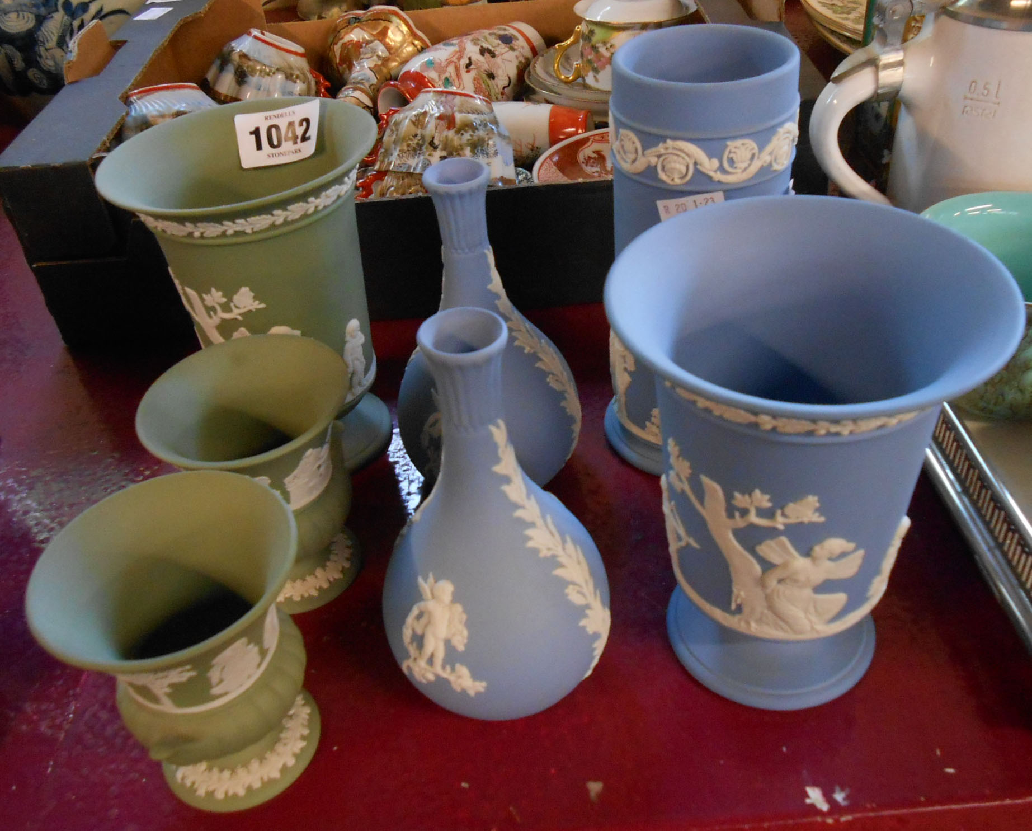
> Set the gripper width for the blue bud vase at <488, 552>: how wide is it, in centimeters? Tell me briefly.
Somewhere near 7.2 centimeters.
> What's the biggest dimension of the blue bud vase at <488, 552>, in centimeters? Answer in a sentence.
That's around 14.6 centimeters.
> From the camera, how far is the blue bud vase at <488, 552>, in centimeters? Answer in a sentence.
I'd say 46.2 centimeters.
